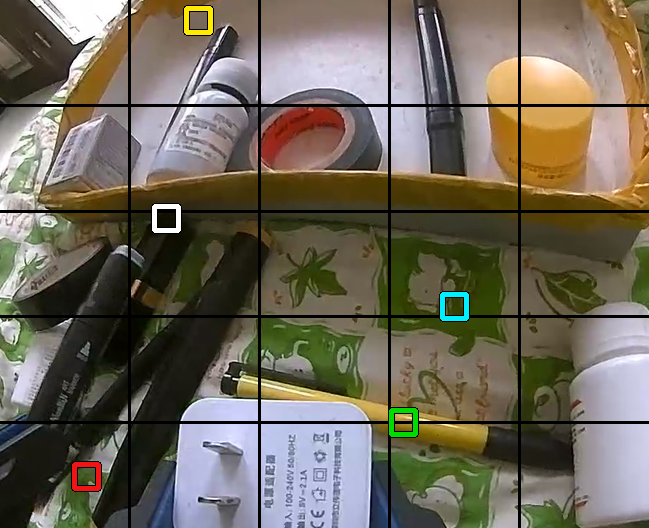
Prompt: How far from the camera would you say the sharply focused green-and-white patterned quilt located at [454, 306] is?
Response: 14.0 cm

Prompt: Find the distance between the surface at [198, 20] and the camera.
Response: 27.9 cm

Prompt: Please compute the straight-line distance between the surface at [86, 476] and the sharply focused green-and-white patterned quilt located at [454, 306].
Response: 16.9 cm

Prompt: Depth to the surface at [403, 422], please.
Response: 12.4 cm

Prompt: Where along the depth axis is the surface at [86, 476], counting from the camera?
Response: 15.5 cm

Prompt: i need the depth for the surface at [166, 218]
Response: 19.2 cm

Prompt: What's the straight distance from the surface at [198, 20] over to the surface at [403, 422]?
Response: 30.3 cm

